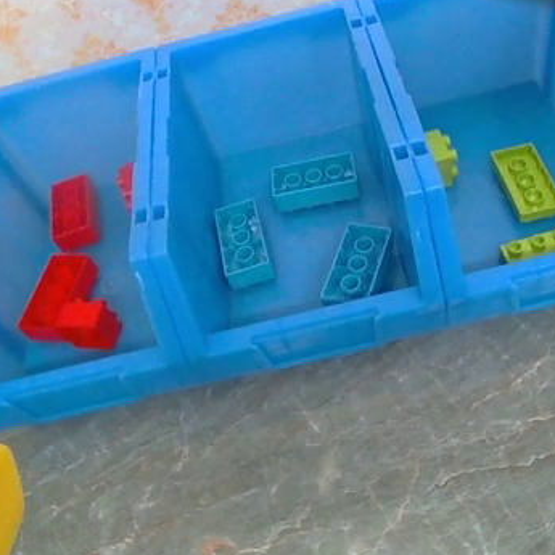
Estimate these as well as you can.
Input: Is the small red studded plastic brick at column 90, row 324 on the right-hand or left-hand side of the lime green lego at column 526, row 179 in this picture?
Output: left
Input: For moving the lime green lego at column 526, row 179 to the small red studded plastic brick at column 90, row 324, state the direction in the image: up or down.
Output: down
